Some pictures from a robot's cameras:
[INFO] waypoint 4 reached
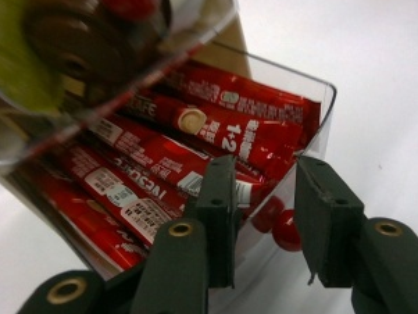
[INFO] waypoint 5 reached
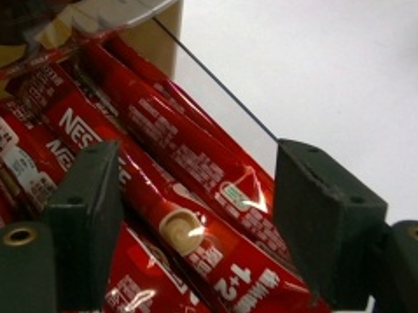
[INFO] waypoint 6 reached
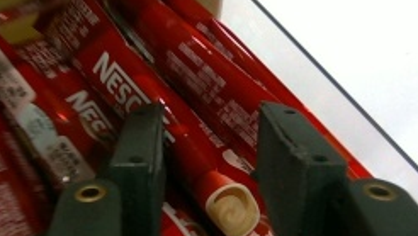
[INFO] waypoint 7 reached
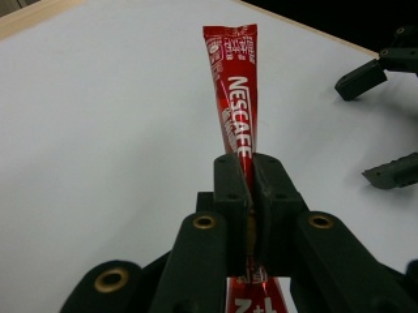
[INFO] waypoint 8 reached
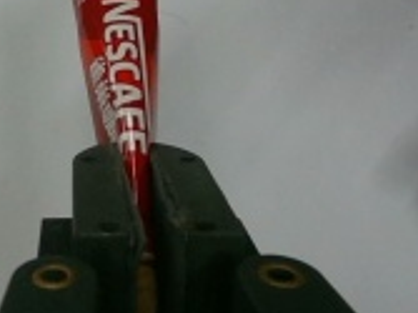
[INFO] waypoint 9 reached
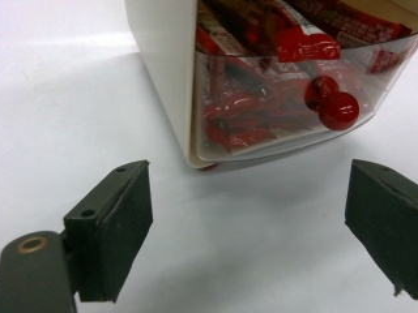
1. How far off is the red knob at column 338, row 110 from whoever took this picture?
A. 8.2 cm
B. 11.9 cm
B
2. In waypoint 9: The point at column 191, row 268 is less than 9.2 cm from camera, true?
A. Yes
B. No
B
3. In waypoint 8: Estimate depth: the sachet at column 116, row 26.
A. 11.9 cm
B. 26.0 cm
A
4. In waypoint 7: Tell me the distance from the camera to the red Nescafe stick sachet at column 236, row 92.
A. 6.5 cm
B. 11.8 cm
B
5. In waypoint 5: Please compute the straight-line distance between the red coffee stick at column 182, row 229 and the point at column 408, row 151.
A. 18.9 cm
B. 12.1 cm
A
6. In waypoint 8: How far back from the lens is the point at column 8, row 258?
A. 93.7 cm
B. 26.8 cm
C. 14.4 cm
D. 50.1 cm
C
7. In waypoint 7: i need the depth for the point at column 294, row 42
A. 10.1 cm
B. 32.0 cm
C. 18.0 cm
B
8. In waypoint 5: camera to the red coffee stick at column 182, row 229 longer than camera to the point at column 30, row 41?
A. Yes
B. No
A
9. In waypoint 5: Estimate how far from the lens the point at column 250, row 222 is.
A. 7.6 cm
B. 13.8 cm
B
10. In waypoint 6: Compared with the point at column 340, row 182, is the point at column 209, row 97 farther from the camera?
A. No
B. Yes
B
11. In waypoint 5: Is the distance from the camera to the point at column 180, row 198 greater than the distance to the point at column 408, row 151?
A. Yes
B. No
B
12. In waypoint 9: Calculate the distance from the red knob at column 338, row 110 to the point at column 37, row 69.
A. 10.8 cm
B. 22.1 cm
B
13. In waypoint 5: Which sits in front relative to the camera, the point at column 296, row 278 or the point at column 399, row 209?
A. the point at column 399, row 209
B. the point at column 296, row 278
B
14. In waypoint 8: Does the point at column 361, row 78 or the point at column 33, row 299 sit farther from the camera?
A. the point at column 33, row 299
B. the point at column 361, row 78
B
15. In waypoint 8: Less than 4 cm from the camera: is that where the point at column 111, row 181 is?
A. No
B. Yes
A
